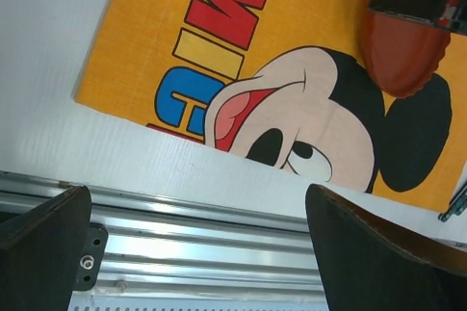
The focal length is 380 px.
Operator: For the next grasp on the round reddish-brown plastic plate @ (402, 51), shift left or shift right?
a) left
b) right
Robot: b)
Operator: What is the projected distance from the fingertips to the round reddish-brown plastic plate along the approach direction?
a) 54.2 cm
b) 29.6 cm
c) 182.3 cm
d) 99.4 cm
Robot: b)
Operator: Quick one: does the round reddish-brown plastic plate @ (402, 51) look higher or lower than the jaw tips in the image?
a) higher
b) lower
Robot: a)
